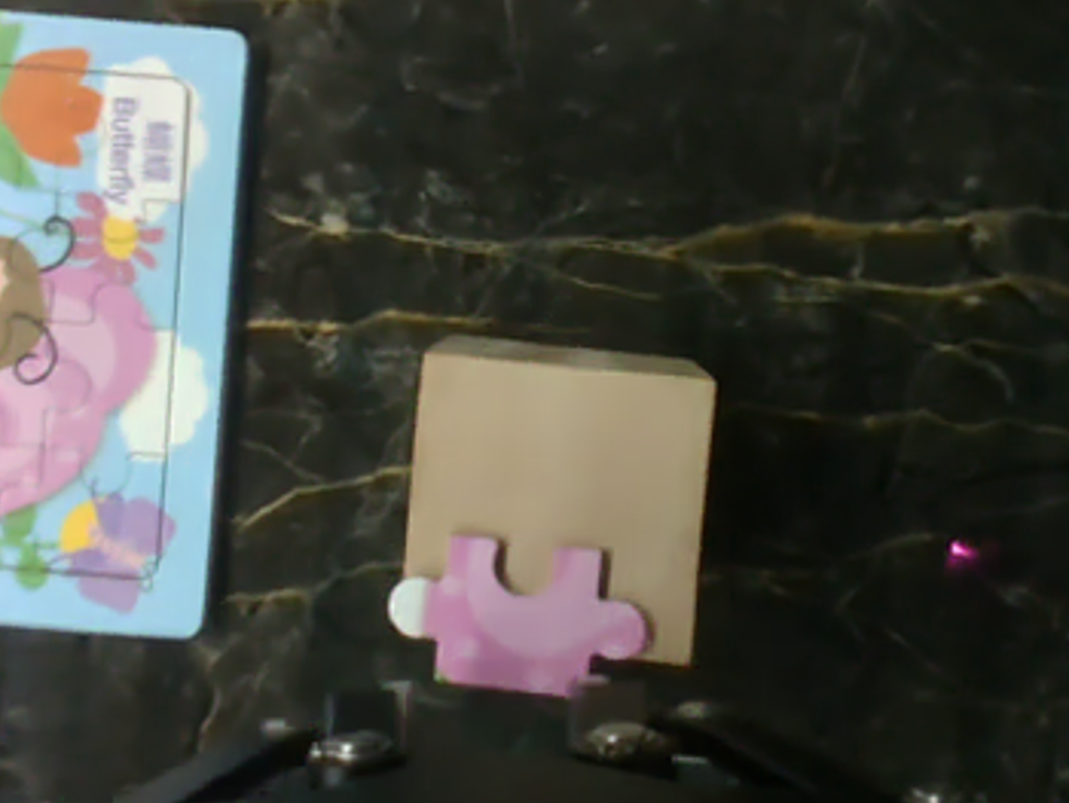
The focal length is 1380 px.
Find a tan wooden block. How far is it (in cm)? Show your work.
Position in the image: (560, 428)
Edges: (413, 486), (699, 512)
Size in pixels = sqrt((699 - 413)**2 + (512 - 486)**2) = 287 px
Real size ~ 5.8 cm
Distance = focal length * real size / size in pixels = 1380 * 5.8 / 287 = 27.9 cm
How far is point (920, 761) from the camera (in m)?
0.337
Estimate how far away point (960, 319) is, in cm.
33.2
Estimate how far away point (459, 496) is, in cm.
27.8
